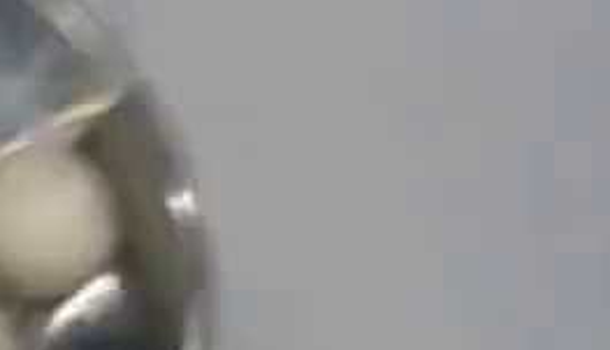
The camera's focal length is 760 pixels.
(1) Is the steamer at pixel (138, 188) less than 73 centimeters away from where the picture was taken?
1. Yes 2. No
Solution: 1.
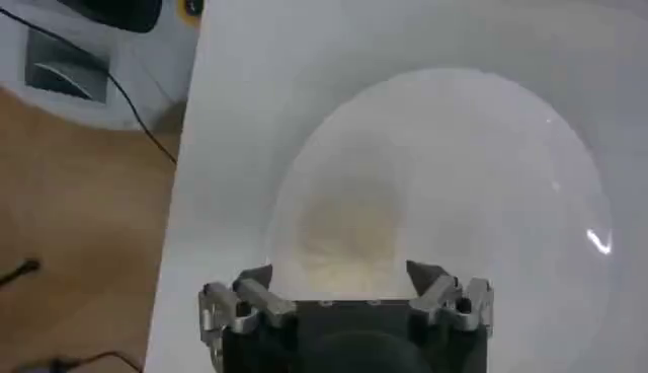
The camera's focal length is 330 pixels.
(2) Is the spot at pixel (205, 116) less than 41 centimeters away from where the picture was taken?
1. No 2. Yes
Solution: 2.
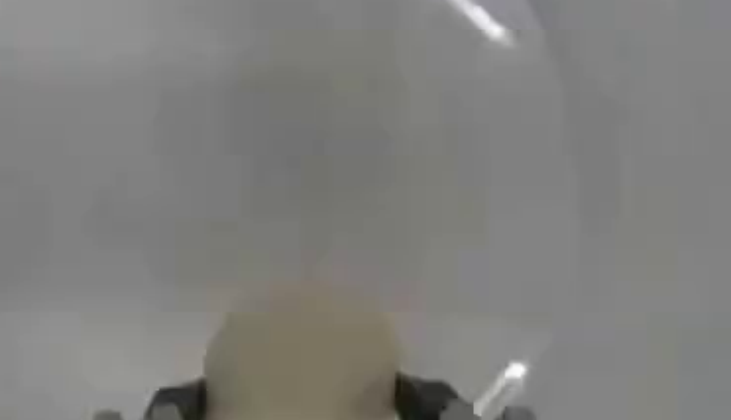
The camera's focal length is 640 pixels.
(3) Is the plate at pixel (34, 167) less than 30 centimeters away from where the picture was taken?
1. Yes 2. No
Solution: 1.
